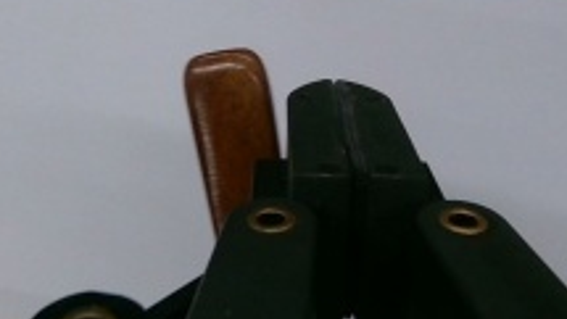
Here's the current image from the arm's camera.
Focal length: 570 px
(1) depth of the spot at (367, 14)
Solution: Somewhere near 27.1 centimetres.
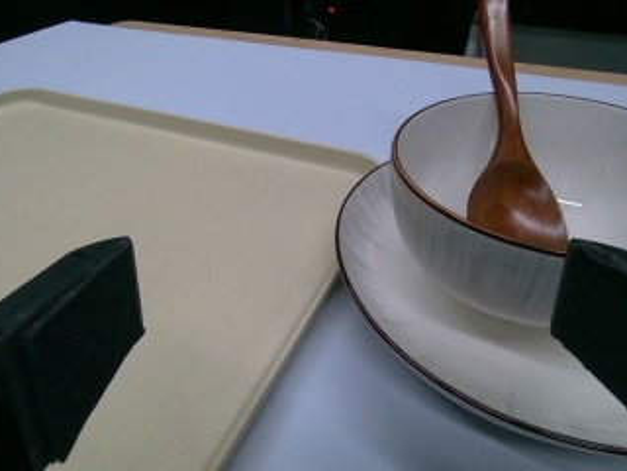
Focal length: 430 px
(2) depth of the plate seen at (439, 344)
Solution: Somewhere near 16.8 centimetres.
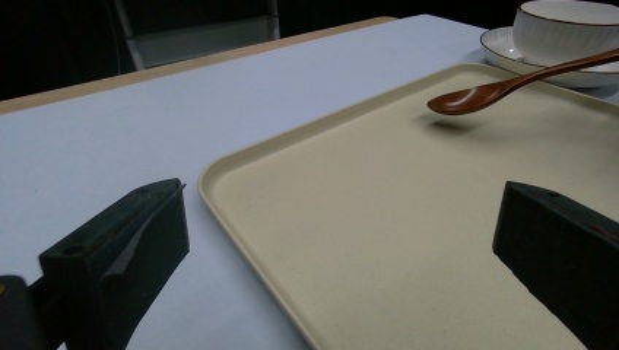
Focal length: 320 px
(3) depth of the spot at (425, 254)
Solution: Somewhere near 19.1 centimetres.
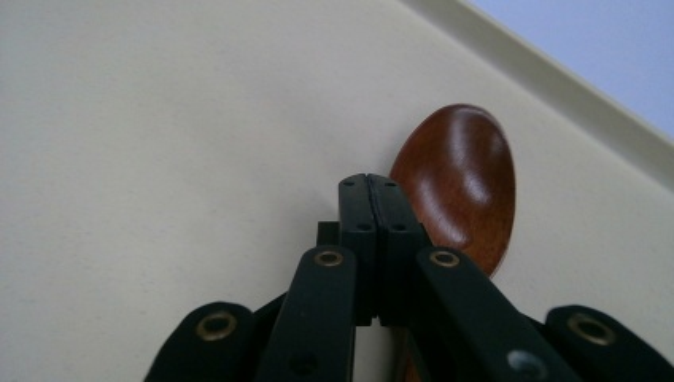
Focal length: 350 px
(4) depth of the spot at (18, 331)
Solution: Somewhere near 10.0 centimetres.
